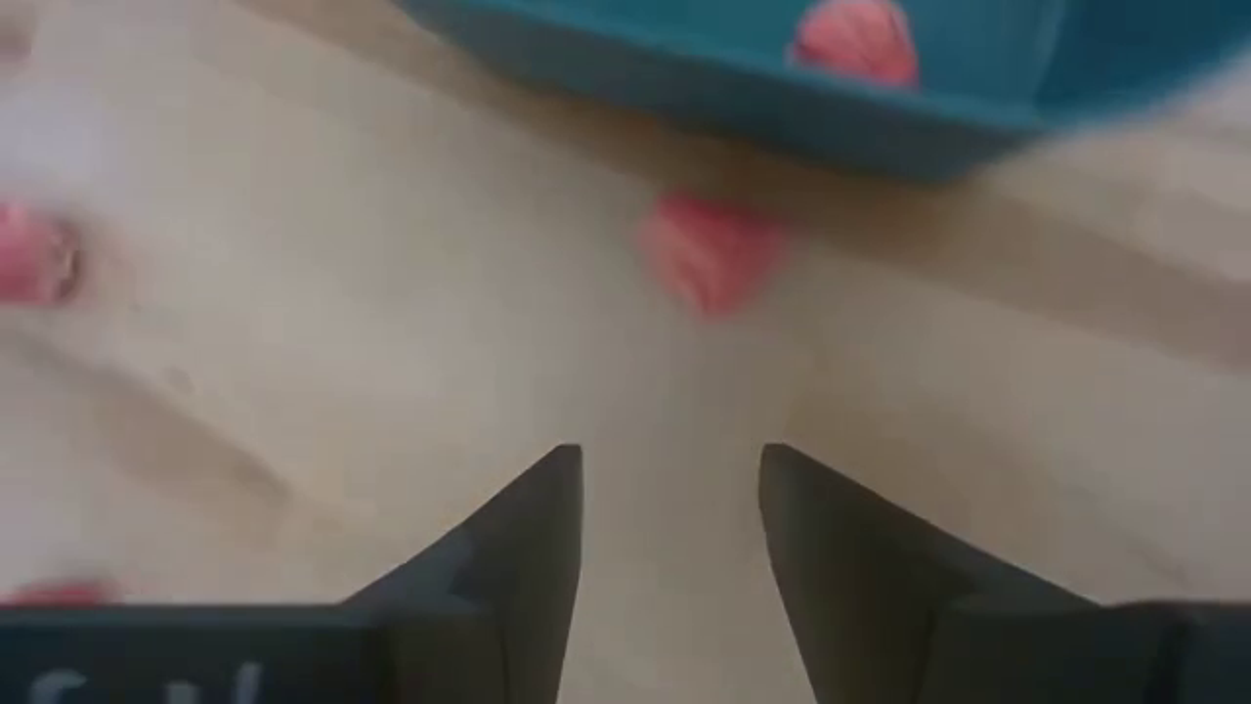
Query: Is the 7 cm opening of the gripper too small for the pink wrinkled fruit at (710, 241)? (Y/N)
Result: N
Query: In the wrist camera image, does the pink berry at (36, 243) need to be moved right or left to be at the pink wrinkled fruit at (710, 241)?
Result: right
